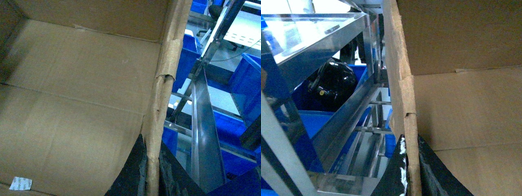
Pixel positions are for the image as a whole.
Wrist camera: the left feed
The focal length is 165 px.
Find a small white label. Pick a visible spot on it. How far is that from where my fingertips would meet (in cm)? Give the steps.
Where the fingertips would meet: pixel (147, 138), depth: about 10.1 cm
Small white label: pixel (20, 182), depth: about 23.6 cm
Ahead = object depth - fingertip depth = 23.6 - 10.1 = 13.5 cm
Right of the fingertips: about -17.1 cm
Down from the fingertips: about 9.4 cm
Straight-line distance = sqrt(ahead^2 + right^2 + down^2) = sqrt(13.5^2 + (-17.1)^2 + 9.4^2) = 23.7 cm
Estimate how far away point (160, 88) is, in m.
0.088
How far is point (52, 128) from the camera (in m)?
0.259
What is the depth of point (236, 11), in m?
0.700
